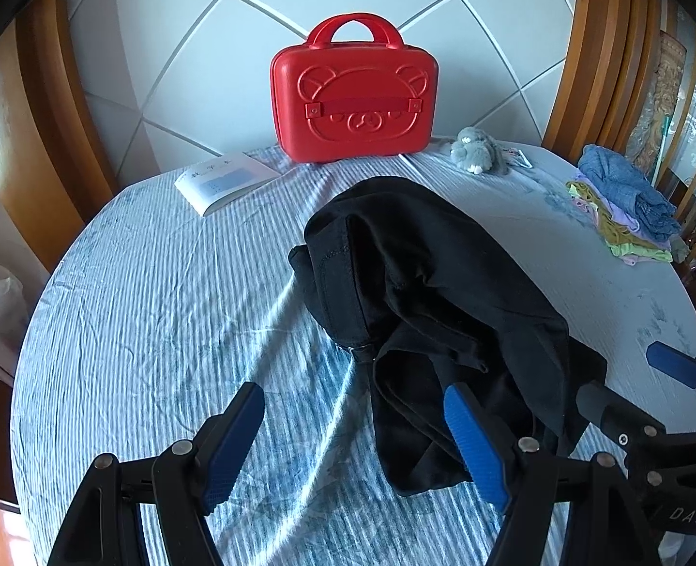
sensor-to-spot at pixel (342, 421) distance	0.261m
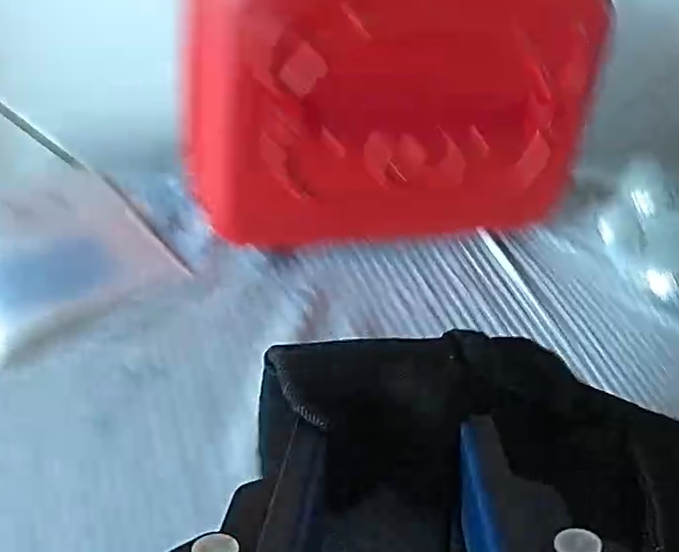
sensor-to-spot at pixel (430, 157) distance	0.425m
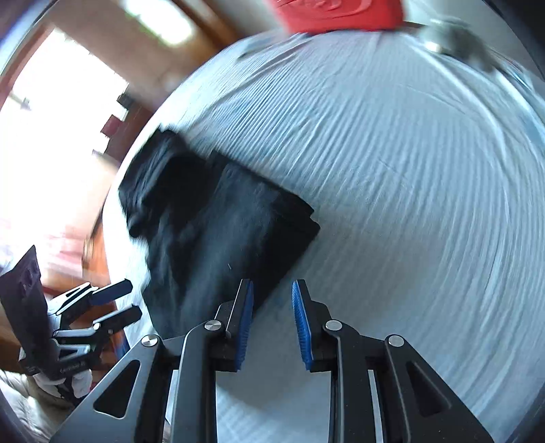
sensor-to-spot at pixel (306, 101) distance	0.237m
